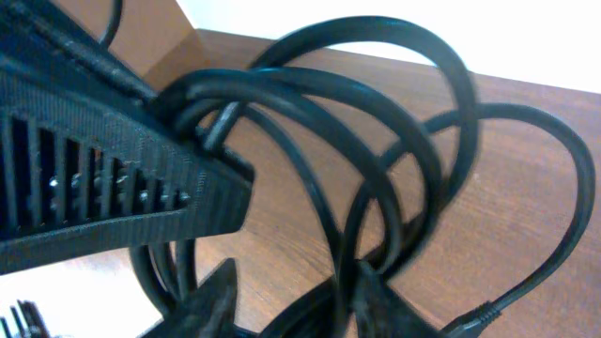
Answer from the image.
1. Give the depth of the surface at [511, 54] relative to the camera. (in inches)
17.9 inches
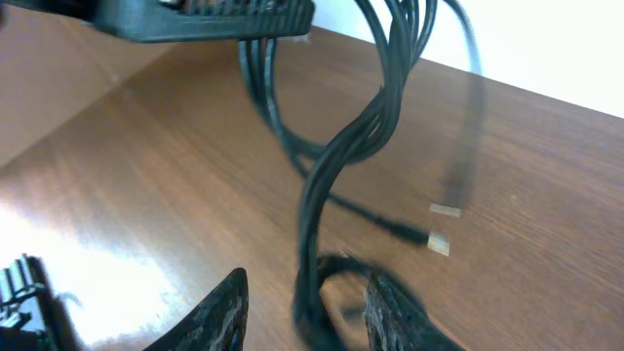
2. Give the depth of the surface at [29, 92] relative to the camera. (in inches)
28.4 inches
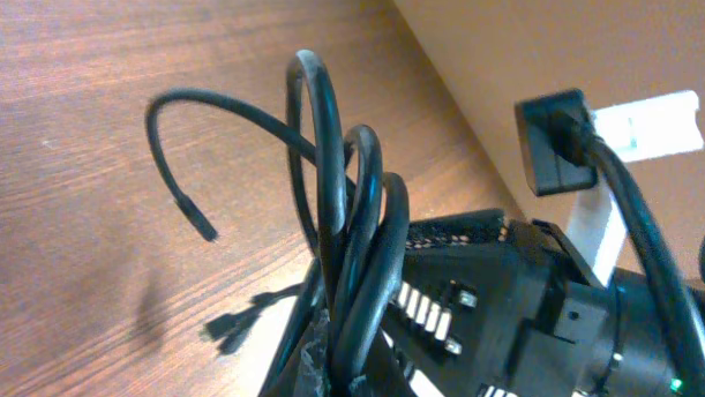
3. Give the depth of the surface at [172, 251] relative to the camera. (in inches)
15.3 inches
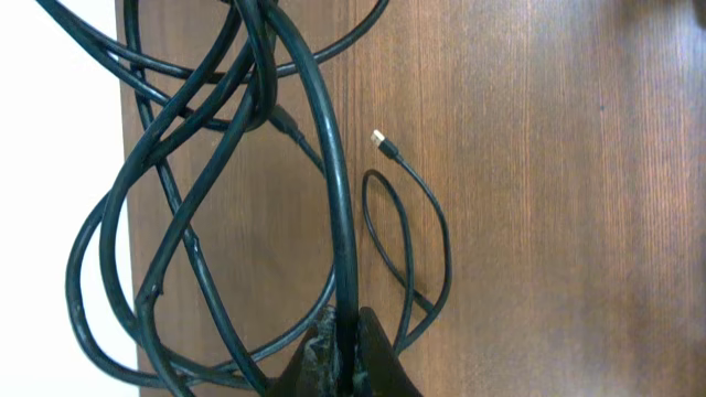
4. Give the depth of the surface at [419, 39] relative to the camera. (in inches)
15.2 inches
